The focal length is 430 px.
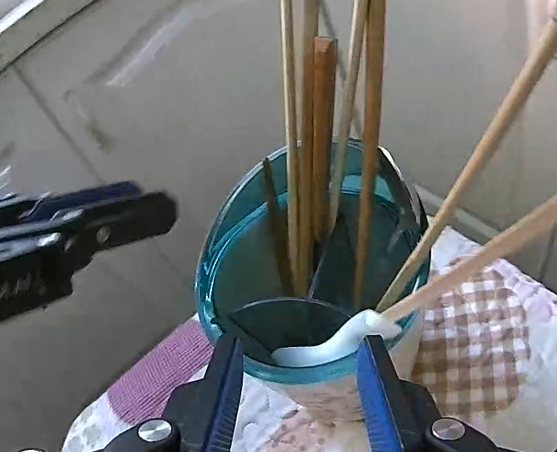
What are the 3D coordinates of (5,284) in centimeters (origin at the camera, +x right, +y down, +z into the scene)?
(-7.5, 1.5, 10.0)

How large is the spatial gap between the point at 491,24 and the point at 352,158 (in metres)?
0.382

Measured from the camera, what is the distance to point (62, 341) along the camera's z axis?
0.668 m

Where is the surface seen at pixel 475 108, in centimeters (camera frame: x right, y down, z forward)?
(29.4, -17.8, 57.7)

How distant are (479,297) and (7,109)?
56.3 cm

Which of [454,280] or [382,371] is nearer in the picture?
[382,371]

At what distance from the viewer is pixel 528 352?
0.810 feet

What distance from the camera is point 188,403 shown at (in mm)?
91

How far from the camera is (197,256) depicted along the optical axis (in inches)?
31.24

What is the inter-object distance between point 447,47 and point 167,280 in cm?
61.4

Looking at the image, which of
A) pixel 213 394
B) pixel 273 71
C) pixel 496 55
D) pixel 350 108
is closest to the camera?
pixel 213 394

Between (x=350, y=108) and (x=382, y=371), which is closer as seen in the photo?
(x=382, y=371)

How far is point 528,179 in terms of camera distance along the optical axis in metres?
0.577

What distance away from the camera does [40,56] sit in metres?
0.454

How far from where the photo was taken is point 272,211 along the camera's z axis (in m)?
0.249

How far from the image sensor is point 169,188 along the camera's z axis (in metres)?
0.684
